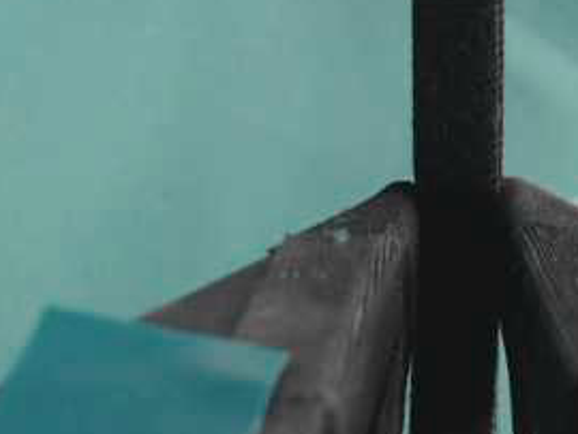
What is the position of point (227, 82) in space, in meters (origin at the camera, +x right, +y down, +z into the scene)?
(-0.023, -0.050, 0.507)

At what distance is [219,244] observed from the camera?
0.464m

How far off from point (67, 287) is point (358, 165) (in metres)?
0.133

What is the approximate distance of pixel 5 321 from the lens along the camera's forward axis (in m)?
0.413

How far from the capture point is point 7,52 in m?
0.469

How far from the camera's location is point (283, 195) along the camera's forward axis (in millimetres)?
489

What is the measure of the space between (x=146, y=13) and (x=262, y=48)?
47 millimetres

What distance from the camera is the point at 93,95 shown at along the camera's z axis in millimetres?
476

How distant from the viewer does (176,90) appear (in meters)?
0.494

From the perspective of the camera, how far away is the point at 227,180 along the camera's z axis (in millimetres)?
481

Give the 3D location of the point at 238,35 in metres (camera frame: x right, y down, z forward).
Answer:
(-0.019, -0.070, 0.523)

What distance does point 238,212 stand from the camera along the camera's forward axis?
0.475m

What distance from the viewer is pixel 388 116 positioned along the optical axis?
53.7 cm

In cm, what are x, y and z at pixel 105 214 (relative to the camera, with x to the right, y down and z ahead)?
(-5.9, -0.1, 45.0)
